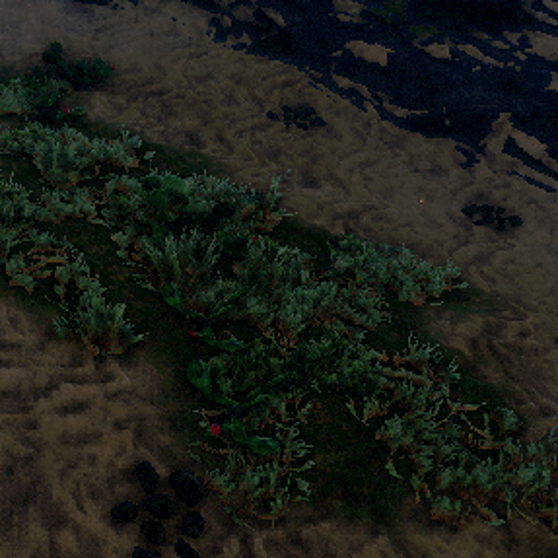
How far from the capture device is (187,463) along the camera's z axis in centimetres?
310

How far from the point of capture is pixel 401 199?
735 centimetres

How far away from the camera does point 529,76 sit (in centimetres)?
943

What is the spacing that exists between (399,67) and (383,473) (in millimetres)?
7394

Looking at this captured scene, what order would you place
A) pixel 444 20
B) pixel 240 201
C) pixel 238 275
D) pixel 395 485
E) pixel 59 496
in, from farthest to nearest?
pixel 444 20, pixel 240 201, pixel 238 275, pixel 395 485, pixel 59 496

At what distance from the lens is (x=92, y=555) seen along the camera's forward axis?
247cm

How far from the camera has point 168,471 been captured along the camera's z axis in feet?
9.87

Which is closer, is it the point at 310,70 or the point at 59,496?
the point at 59,496

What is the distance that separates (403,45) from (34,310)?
780cm

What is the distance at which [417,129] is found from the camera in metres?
8.84

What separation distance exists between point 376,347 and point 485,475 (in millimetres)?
1265

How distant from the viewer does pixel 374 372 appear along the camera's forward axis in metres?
4.27

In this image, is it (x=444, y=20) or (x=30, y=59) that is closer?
(x=30, y=59)

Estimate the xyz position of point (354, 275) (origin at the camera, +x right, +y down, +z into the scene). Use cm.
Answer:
(64, -1, 557)

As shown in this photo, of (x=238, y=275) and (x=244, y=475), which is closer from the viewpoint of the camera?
(x=244, y=475)

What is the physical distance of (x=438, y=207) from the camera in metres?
7.39

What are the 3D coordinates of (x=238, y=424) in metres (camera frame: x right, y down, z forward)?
(-0.22, 0.78, 3.23)

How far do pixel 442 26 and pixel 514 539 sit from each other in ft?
28.3

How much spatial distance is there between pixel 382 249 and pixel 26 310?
3506 mm

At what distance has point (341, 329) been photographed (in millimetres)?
4606

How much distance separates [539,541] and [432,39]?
8.23 meters

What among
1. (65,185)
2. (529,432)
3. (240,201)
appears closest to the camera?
(529,432)

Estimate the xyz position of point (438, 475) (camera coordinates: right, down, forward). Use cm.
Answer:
(89, 113, 359)
